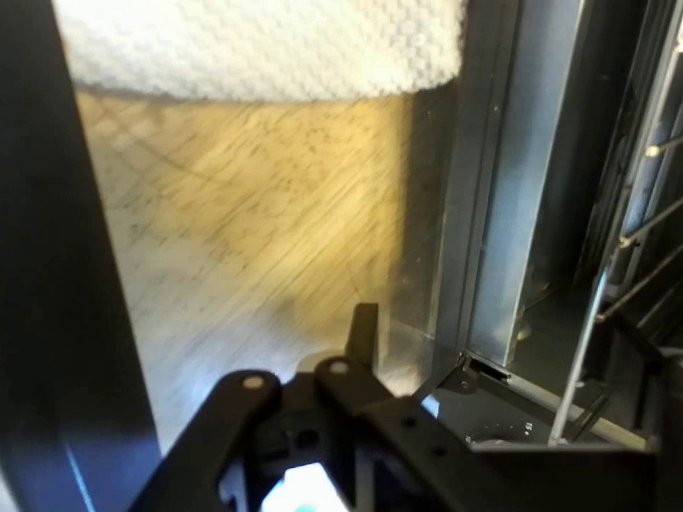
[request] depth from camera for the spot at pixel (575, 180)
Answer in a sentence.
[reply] Seen from the camera, the spot at pixel (575, 180) lies at a depth of 0.261 metres.
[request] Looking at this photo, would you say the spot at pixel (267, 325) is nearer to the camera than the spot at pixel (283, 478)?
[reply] No
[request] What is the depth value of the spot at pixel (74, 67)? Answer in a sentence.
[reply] Along the camera's viewing axis, the spot at pixel (74, 67) is 0.115 metres out.
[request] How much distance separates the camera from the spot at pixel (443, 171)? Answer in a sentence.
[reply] The spot at pixel (443, 171) lies at roughly 0.225 metres from the camera.
